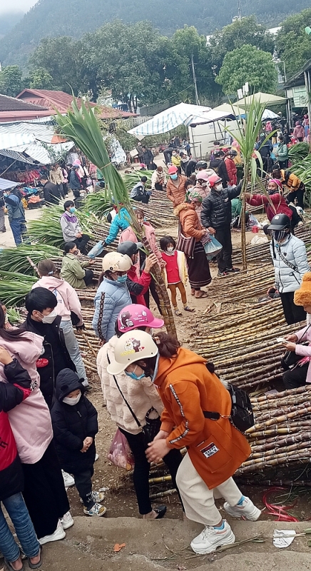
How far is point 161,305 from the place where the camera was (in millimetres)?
4293

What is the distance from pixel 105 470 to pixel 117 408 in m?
1.12

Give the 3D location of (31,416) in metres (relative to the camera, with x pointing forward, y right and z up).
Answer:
(2.42, -0.63, -0.67)

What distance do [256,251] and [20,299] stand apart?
3.42 metres

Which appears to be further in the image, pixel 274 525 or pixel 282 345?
pixel 282 345

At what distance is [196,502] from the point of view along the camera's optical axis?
2.36 meters

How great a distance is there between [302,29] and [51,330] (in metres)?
41.1

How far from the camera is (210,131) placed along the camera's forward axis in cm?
2327

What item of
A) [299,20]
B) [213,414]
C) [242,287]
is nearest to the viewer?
[213,414]

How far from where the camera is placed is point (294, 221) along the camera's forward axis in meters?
6.11

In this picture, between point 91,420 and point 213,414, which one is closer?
point 213,414

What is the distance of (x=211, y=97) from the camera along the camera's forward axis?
143 ft

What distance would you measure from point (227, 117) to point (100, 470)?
1559 centimetres

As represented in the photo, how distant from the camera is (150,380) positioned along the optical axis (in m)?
2.45

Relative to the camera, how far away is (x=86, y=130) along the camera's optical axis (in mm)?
3416

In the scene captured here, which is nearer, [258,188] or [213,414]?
[213,414]

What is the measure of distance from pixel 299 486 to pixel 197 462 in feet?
3.29

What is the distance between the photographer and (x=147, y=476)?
2777 millimetres

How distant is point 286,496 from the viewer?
2934mm

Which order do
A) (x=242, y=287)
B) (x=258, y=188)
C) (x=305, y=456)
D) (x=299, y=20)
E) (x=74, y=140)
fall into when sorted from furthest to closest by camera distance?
(x=299, y=20), (x=258, y=188), (x=242, y=287), (x=74, y=140), (x=305, y=456)

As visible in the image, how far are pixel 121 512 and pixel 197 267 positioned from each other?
12.1 feet

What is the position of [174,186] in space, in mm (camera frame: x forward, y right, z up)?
(8781, 350, 1827)

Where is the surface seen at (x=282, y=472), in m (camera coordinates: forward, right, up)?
(3.01, 0.80, -1.19)
